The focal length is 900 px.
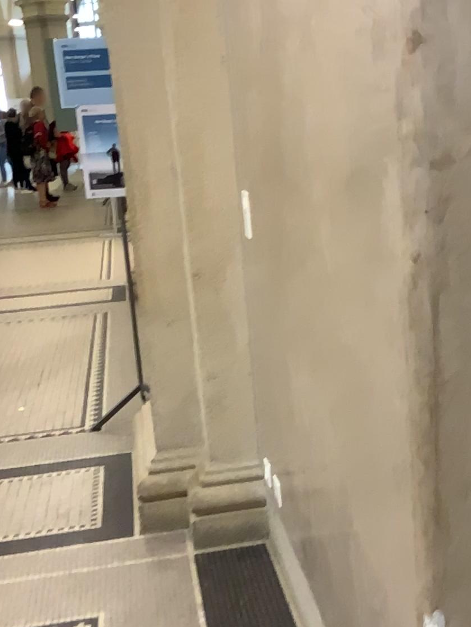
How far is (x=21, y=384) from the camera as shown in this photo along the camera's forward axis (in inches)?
197

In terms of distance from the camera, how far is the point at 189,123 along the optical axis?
2.95 metres

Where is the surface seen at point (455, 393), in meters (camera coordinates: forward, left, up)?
(1.21, -0.30, -0.11)

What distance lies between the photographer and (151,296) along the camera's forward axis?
322 cm

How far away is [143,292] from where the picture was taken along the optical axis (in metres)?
3.25

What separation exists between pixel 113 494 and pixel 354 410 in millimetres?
2224

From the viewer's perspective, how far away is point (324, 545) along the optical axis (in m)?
2.04

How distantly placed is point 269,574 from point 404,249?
192cm

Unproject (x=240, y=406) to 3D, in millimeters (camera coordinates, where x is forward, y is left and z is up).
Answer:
(3092, -18, -320)

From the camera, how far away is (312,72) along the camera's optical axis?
1650 millimetres

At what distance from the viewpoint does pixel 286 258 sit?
6.97 feet

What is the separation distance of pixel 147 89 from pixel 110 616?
1692 millimetres

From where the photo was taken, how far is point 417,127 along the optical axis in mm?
1129

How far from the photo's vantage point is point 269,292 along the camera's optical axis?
7.91 feet

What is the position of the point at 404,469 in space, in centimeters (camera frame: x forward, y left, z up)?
(128, -25, -23)

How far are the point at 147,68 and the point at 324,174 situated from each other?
151 cm
